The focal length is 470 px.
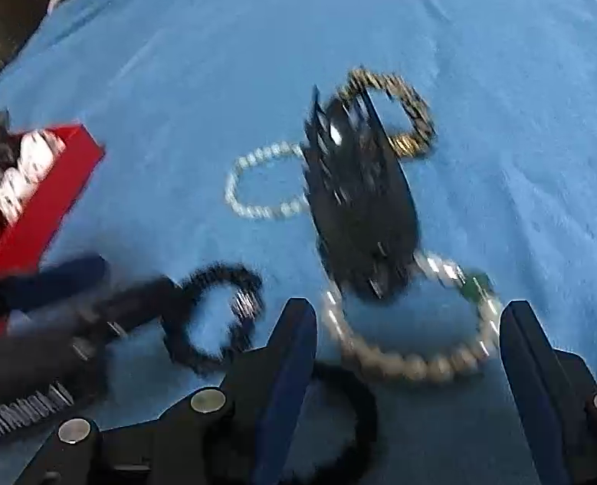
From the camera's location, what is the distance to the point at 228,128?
313 millimetres

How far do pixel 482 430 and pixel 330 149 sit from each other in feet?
0.420

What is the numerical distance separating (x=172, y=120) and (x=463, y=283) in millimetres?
264

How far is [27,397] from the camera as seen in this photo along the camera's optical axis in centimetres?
11.2

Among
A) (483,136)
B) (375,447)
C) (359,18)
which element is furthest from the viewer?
(359,18)

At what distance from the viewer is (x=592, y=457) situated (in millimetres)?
62

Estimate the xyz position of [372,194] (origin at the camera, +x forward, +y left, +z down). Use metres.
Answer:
(0.185, -0.029, -0.019)

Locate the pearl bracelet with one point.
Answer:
(415, 350)

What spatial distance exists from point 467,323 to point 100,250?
23.1 cm

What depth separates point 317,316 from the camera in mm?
198

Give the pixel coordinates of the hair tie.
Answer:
[338, 434]

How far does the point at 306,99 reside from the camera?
0.298m

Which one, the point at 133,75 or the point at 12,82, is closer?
the point at 133,75

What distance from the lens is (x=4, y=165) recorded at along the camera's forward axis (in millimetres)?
396

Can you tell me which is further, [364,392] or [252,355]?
[364,392]

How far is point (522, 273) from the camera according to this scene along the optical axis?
0.171m

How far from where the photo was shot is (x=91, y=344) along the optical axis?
0.134 meters

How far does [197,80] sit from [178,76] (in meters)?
0.031

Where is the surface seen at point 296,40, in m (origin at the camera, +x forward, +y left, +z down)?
(0.355, 0.006, -0.161)
